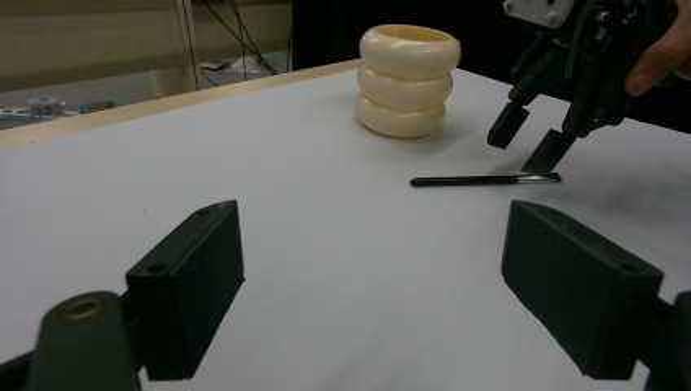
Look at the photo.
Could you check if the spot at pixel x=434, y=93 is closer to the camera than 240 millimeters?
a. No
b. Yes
a. No
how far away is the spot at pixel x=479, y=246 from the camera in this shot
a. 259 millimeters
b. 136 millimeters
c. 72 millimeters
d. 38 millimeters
a. 259 millimeters
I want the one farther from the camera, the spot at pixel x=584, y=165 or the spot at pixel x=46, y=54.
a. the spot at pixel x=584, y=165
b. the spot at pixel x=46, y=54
b. the spot at pixel x=46, y=54
